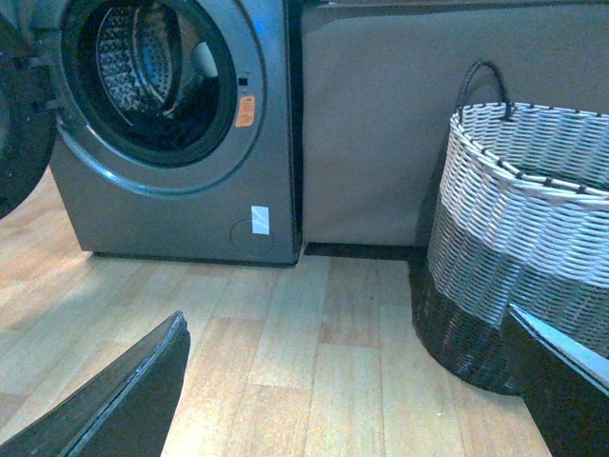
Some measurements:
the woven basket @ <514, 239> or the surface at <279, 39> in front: woven basket @ <514, 239>
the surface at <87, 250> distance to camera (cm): 105.8
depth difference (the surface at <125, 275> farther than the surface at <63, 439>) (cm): 91.4
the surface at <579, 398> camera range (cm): 7.5
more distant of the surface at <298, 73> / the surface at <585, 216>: surface at <298, 73>
